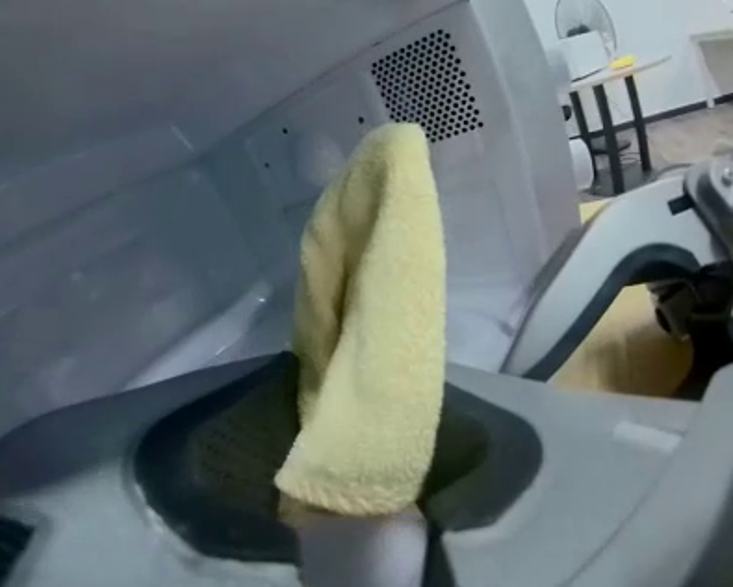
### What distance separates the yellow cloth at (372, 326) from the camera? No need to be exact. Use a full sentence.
From where the picture was taken, the yellow cloth at (372, 326) is about 8 centimeters away.

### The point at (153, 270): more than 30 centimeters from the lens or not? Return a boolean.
false

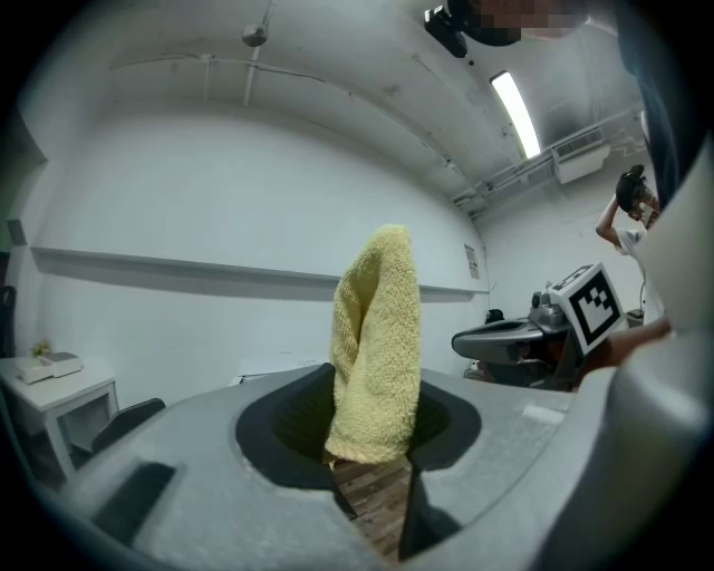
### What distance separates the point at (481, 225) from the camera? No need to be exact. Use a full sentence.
From where the picture was taken, the point at (481, 225) is about 295 centimeters away.

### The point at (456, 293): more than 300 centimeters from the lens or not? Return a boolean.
false

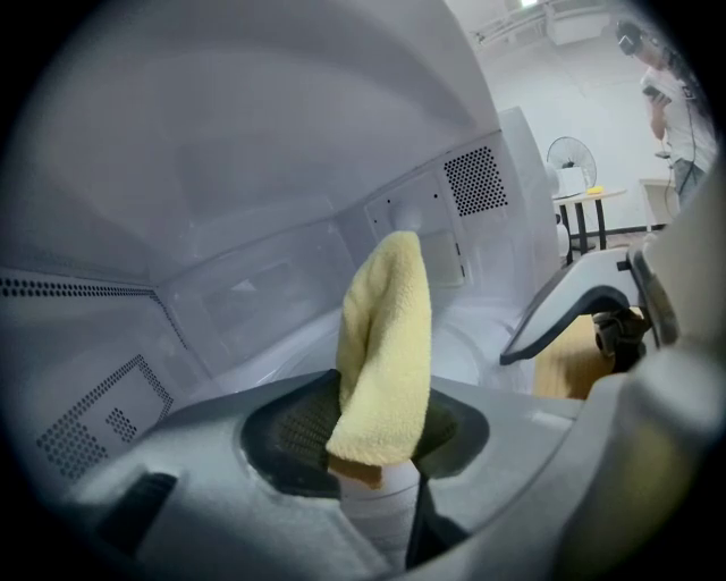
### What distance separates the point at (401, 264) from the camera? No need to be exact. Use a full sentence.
From where the picture was taken, the point at (401, 264) is about 9 centimeters away.

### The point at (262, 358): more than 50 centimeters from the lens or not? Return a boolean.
false

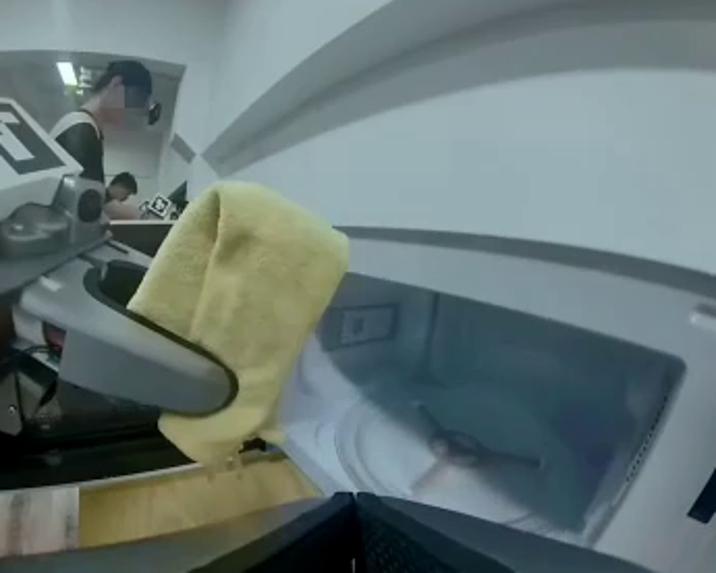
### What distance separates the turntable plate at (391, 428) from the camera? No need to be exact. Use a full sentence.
From where the picture was taken, the turntable plate at (391, 428) is about 33 centimeters away.

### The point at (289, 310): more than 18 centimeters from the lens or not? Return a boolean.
false

